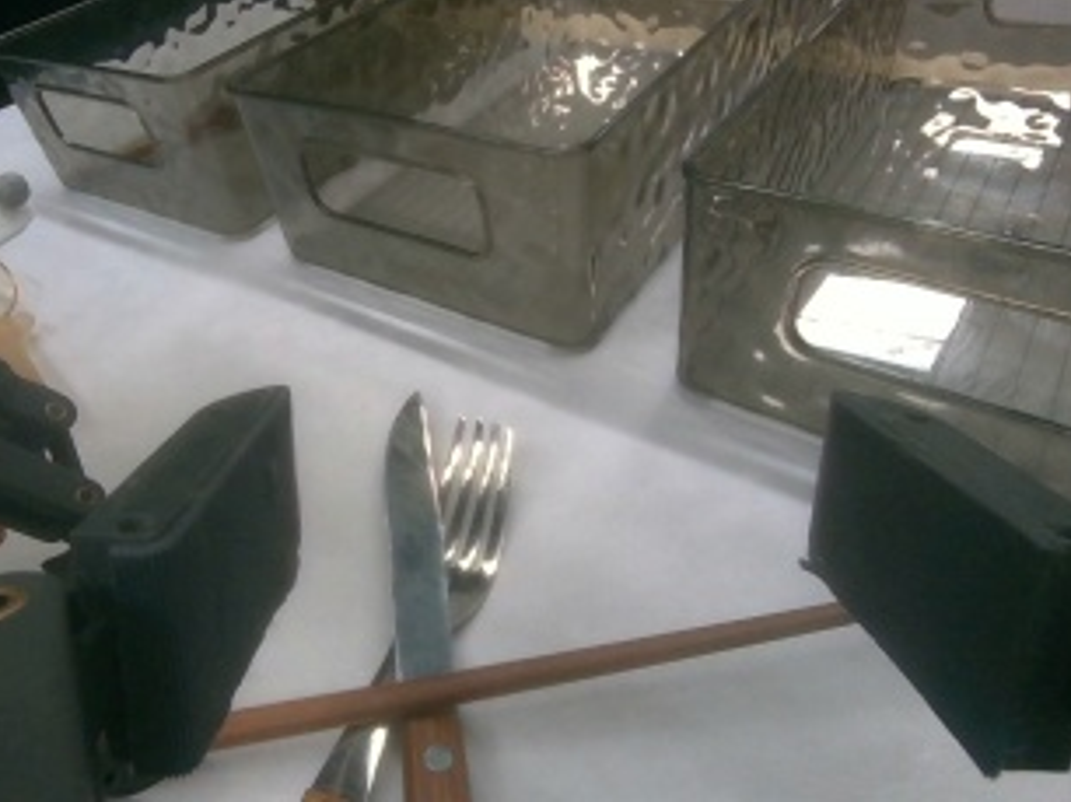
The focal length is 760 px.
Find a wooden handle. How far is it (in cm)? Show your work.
Position in the image: (432, 761)
Opposite edges: (405, 760), (464, 754)
Size in pixels = sqrt((464 - 405)**2 + (760 - 754)**2) = 59 px
Real size ~ 1.3 cm
Distance = focal length * real size / size in pixels = 760 * 1.3 / 59 = 16.7 cm
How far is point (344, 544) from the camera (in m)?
0.220
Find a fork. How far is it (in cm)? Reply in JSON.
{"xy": [477, 464], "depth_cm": 23.4}
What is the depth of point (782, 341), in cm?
20.9
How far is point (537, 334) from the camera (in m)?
0.269
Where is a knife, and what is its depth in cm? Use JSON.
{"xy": [428, 628], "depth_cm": 18.8}
